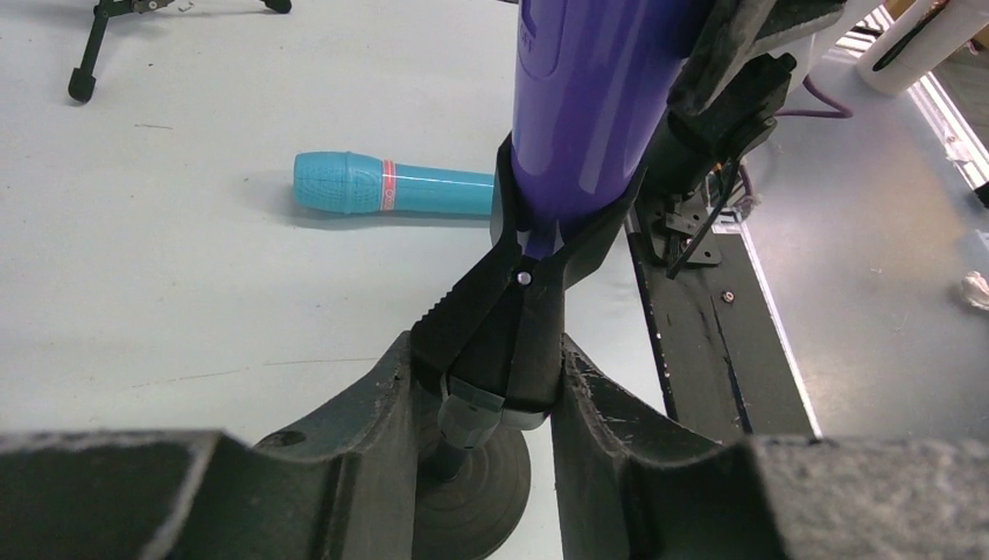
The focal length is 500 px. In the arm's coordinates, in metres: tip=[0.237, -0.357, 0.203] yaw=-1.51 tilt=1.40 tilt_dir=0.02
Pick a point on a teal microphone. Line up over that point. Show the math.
Teal microphone: pixel (348, 183)
Going straight down, the gripper lands at: (492, 344)
Offset right in the picture ≈ -0.070 m
Offset up in the picture ≈ 0.180 m
Picture right, in the arm's axes = (cos(yaw), sin(yaw)) = (cos(-1.51), sin(-1.51)) = (0.061, -0.998)
Picture up, in the arm's axes = (-sin(yaw), cos(yaw)) = (0.998, 0.061)
Move = offset right × picture right + offset up × picture up = -0.070 × (0.061, -0.998) + 0.180 × (0.998, 0.061) = (0.175, 0.081) m
Target = tip + move = (0.237, -0.357) + (0.175, 0.081) = (0.412, -0.276) m
Distance to move = √(0.175² + 0.081²) = 0.193 m
Lined up already (within 0.02 m)? 0.193 ≥ 0.02, so no
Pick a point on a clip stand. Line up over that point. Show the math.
Clip stand: pixel (84, 72)
Going straight down, the gripper lands at: (492, 344)
Offset right in the picture ≈ -0.273 m
Offset up in the picture ≈ 0.262 m
Picture right, in the arm's axes = (cos(yaw), sin(yaw)) = (cos(-1.51), sin(-1.51)) = (0.061, -0.998)
Picture up, in the arm's axes = (-sin(yaw), cos(yaw)) = (0.998, 0.061)
Move = offset right × picture right + offset up × picture up = -0.273 × (0.061, -0.998) + 0.262 × (0.998, 0.061) = (0.245, 0.288) m
Target = tip + move = (0.237, -0.357) + (0.245, 0.288) = (0.482, -0.069) m
Distance to move = √(0.245² + 0.288²) = 0.378 m
Lined up already (within 0.02 m)? 0.378 ≥ 0.02, so no
